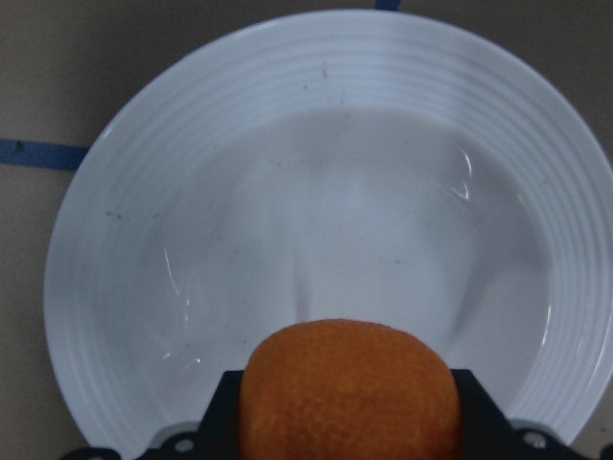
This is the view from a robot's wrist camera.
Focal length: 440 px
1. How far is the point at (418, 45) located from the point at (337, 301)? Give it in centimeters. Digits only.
10.0
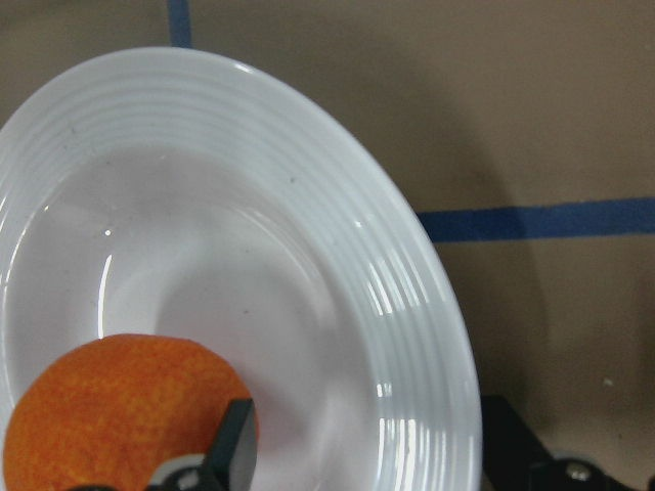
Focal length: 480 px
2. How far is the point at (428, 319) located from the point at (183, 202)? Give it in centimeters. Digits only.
9.7
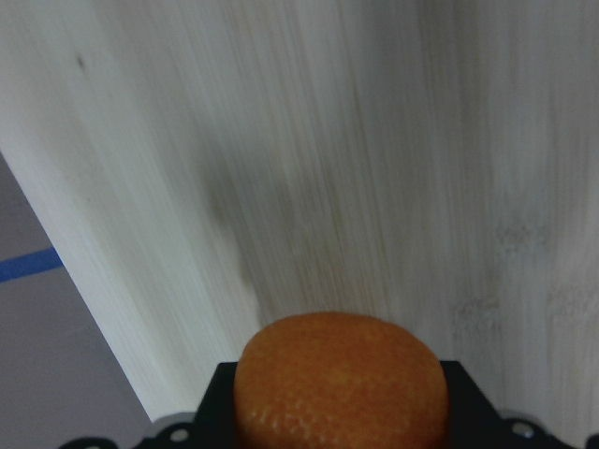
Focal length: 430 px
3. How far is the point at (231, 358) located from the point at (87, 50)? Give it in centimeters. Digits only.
13.1
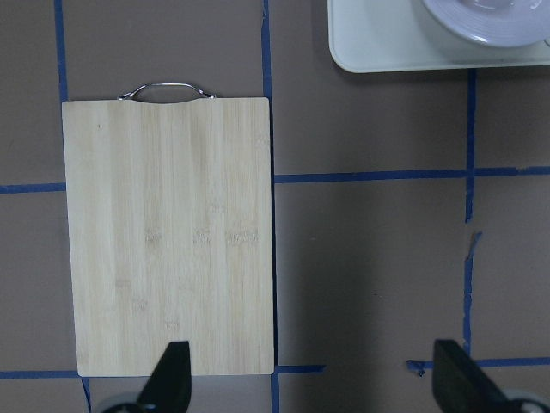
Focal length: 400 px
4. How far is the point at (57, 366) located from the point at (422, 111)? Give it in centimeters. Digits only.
54.4
